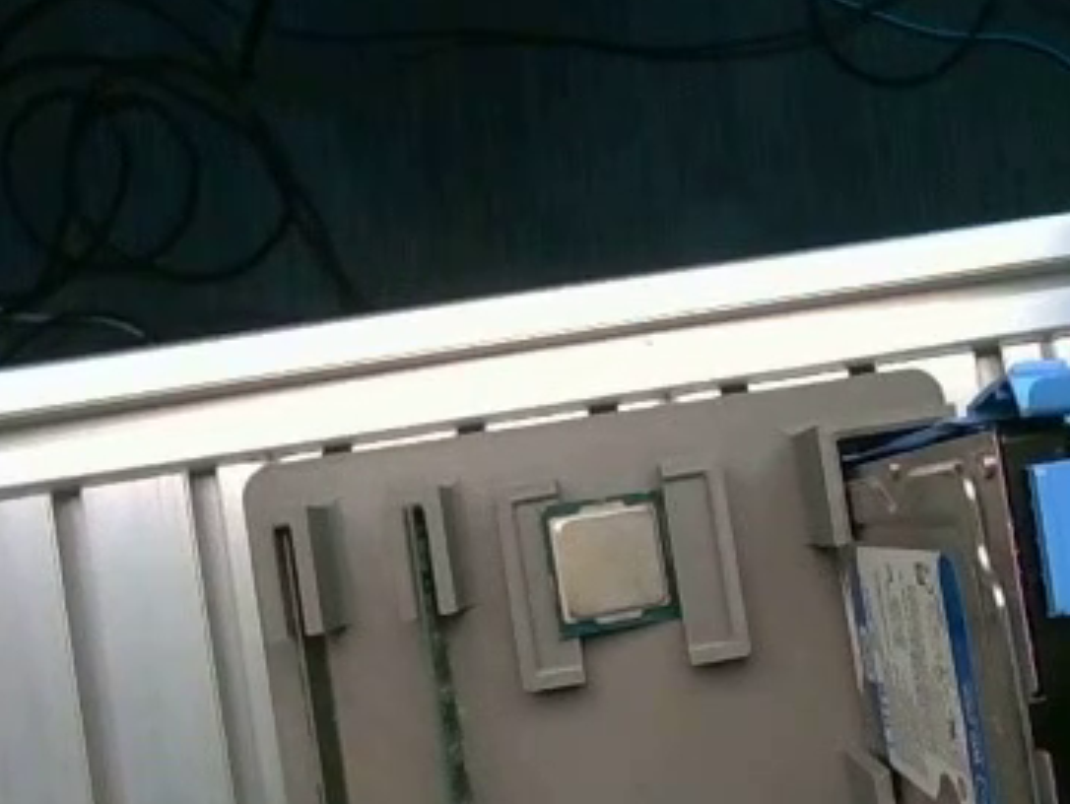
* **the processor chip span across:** 3.3 cm
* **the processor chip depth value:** 33.3 cm
